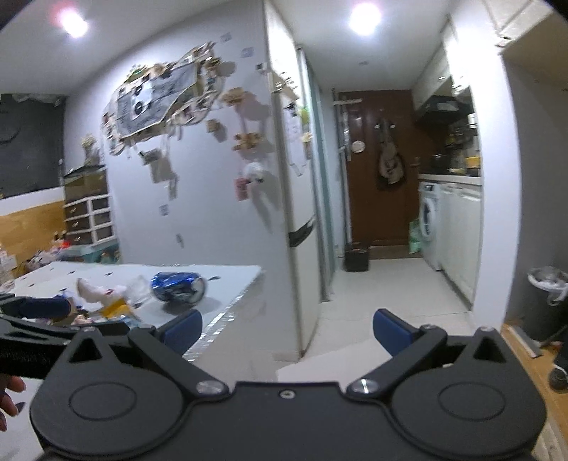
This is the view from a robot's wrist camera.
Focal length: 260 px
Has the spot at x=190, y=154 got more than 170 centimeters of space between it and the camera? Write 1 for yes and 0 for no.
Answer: 0
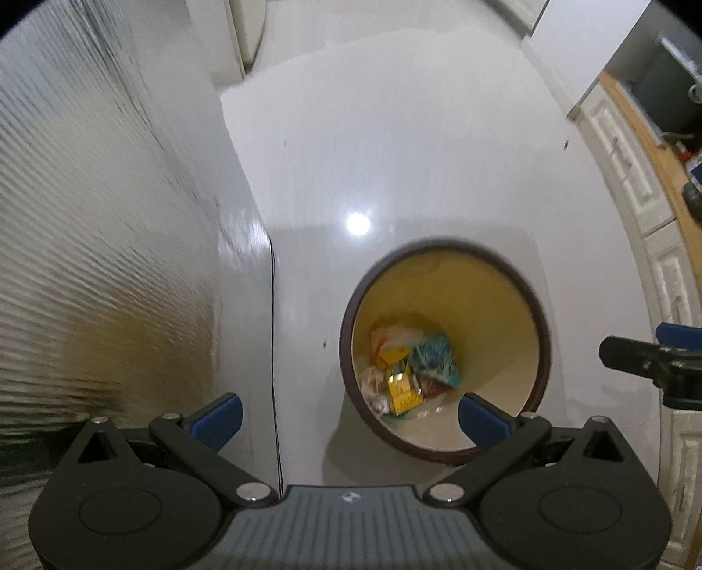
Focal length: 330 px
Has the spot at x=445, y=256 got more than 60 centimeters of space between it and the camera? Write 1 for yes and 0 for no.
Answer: 0
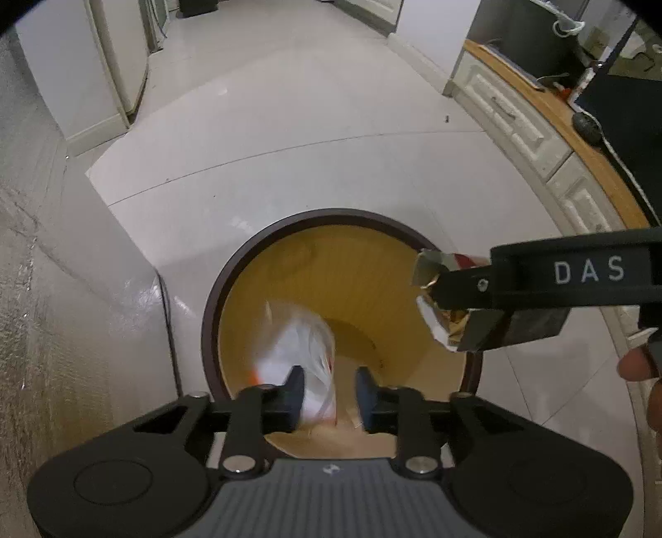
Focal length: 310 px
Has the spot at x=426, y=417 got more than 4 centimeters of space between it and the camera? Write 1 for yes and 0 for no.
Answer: 1
